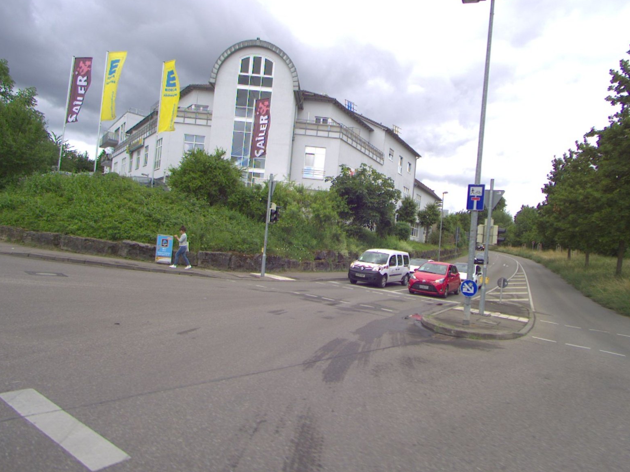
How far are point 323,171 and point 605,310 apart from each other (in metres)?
25.2

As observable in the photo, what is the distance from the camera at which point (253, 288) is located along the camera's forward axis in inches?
537

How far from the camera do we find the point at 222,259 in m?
18.1

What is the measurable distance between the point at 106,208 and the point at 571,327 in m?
18.6

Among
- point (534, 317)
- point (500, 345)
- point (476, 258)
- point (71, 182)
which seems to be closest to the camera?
point (500, 345)

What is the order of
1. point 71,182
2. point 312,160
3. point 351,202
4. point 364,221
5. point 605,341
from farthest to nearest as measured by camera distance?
point 312,160
point 364,221
point 351,202
point 71,182
point 605,341

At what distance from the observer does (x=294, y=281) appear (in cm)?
1741

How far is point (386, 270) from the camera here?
62.0ft

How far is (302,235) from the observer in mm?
24950

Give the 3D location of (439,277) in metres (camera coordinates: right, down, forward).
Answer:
(5.47, 1.75, 17.27)

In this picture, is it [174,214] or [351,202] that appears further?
[351,202]

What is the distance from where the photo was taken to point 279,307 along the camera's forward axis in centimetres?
991

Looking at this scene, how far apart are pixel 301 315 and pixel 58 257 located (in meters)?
9.69

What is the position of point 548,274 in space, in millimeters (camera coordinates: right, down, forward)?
(24109, 3806, 39884)

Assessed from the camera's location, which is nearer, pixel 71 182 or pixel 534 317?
pixel 534 317

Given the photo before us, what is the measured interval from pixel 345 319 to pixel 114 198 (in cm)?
1384

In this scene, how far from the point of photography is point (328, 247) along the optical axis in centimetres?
2484

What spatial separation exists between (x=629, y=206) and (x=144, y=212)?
2122cm

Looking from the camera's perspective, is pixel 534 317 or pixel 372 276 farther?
pixel 372 276

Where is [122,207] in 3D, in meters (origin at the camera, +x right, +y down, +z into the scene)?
(-8.15, -1.13, 17.63)

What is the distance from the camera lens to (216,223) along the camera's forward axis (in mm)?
18911

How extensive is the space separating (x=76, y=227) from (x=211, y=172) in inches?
287

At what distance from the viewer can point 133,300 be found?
27.2 feet
